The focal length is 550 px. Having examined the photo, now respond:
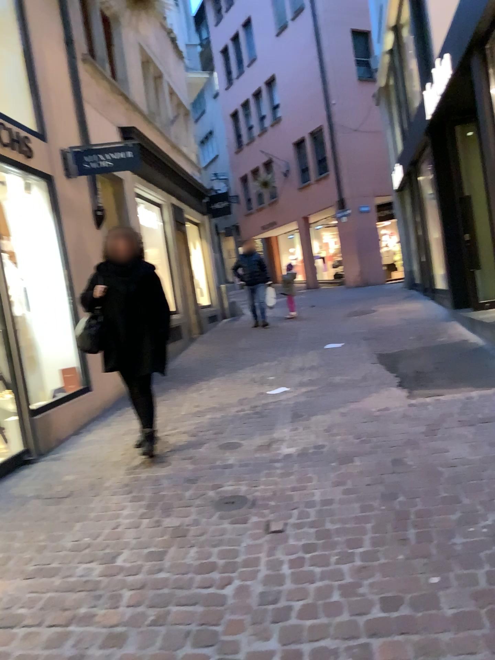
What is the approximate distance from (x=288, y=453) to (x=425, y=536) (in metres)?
1.40

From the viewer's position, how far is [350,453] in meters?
3.44

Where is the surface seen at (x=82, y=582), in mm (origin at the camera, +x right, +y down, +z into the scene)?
(-722, 1145, 2402)

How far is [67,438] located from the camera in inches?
187

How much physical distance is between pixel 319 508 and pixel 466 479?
0.76 metres

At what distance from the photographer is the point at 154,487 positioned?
11.0 feet

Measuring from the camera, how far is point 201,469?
11.7ft

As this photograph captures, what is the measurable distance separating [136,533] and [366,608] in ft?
4.22

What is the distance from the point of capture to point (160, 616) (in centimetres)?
212

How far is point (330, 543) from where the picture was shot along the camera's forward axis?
2428mm

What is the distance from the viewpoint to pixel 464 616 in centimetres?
184

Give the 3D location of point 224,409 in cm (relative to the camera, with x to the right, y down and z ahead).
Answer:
(-20, 79, 493)

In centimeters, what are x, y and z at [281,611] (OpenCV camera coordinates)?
(13, 108, 204)

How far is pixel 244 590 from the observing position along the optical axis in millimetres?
2199

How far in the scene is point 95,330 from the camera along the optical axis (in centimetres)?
409

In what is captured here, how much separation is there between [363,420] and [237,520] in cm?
157

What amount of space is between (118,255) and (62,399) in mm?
1568
